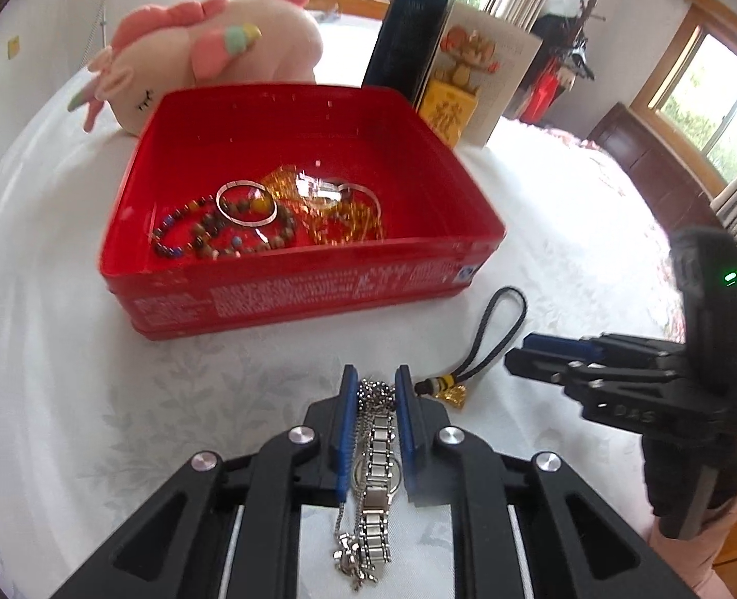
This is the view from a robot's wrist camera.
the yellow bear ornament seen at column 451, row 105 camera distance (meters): 0.34
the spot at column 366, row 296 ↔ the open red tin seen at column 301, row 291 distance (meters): 0.05
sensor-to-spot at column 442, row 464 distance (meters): 0.07
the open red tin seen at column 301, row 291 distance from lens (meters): 0.17
